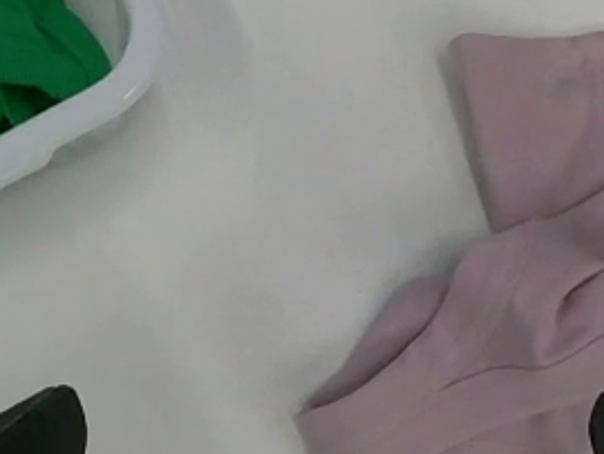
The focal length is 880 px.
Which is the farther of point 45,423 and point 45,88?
point 45,88

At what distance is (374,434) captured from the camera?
0.367 meters

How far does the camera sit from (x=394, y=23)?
0.431 meters

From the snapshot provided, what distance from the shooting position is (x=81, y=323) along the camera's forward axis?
401 mm

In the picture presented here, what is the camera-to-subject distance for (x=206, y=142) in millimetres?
421

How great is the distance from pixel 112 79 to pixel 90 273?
119mm

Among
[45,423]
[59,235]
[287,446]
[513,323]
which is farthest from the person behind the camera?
[59,235]

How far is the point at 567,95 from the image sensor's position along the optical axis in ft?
1.334

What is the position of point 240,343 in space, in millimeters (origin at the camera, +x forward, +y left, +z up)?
(394, 27, -53)

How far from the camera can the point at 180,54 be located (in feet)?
1.423

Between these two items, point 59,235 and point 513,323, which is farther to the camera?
point 59,235

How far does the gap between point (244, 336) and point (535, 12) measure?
0.691 ft

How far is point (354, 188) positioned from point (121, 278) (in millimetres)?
115

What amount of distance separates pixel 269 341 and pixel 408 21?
0.555ft

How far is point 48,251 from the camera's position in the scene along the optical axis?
1.350 ft

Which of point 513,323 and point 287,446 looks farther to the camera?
point 287,446

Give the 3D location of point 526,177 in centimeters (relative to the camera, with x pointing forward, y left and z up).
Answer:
(39.4, -10.2, 2.2)

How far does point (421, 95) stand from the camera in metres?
0.420

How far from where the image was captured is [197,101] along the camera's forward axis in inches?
16.79

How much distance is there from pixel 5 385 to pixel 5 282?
0.047m

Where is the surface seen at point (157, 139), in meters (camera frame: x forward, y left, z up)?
(0.423, 0.068, 0.040)

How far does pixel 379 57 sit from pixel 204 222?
116mm

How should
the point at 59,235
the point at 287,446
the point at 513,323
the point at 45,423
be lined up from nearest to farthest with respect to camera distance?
the point at 45,423, the point at 513,323, the point at 287,446, the point at 59,235
